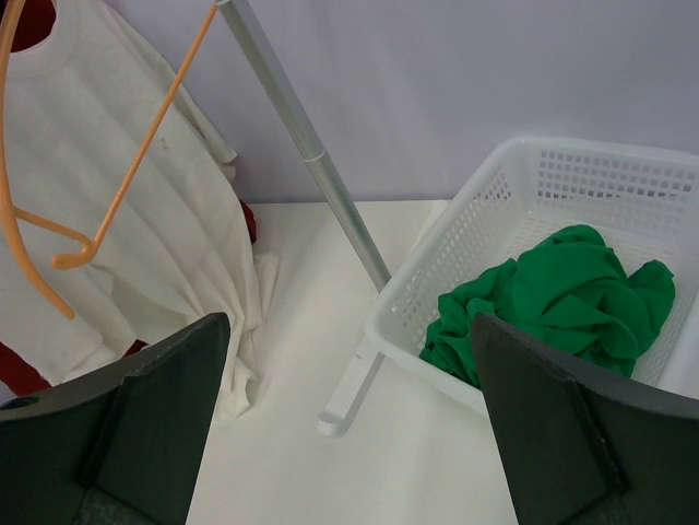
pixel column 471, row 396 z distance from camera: 35.7 cm
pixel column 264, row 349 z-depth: 60.3 cm
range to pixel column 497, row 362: 12.5 cm
